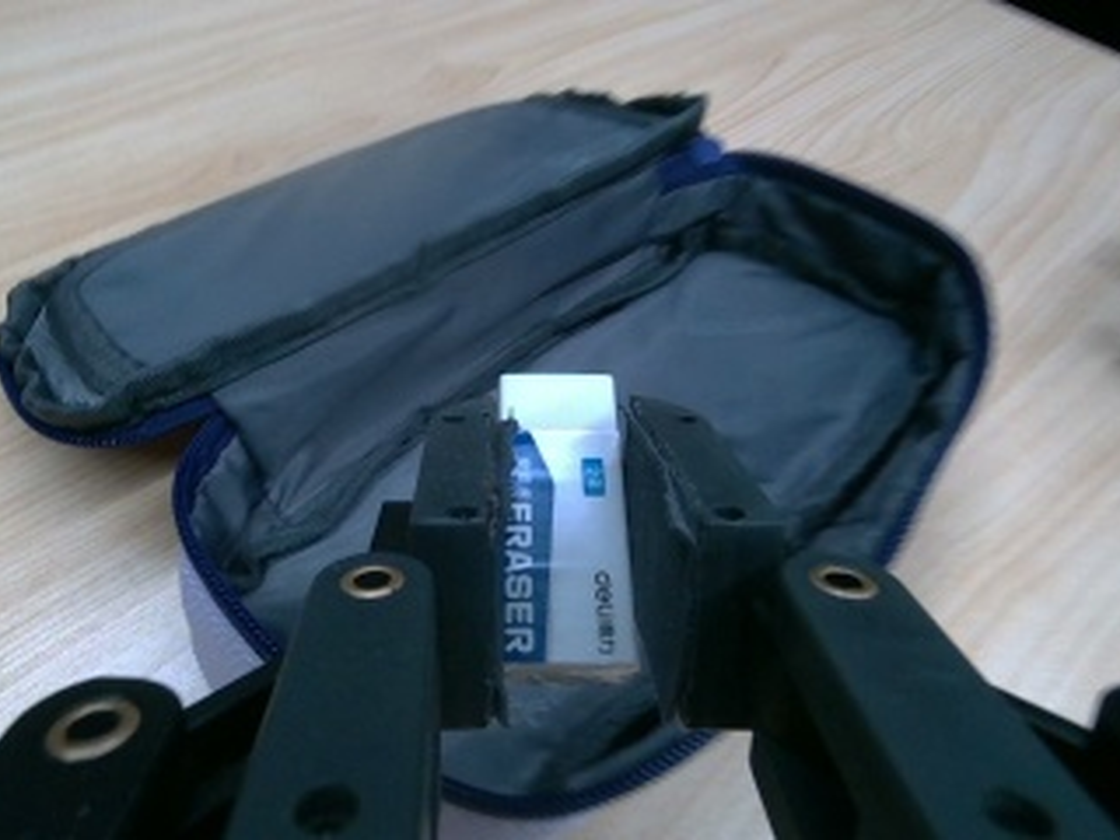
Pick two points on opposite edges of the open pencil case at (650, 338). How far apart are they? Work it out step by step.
Real size ≈ 23.1 cm
Edges: (68, 444), (977, 280)
Size in pixels = √((977 - 68)² + (444 - 280)²) = 924 px
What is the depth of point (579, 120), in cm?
25.1
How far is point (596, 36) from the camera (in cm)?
36.6
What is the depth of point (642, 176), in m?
0.229
